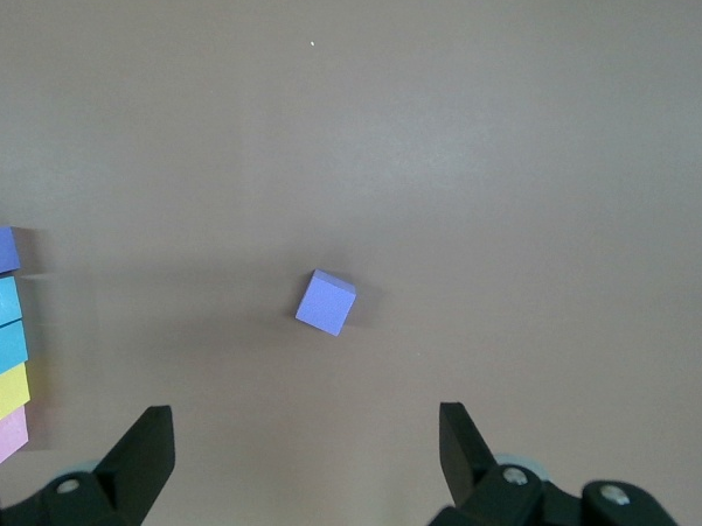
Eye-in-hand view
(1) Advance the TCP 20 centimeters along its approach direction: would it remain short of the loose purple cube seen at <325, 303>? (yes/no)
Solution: yes
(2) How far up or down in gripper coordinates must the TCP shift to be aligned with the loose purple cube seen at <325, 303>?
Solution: 6.0 centimeters down
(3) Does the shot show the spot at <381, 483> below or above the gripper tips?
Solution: below
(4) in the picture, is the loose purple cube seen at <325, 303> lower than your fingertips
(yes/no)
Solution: no
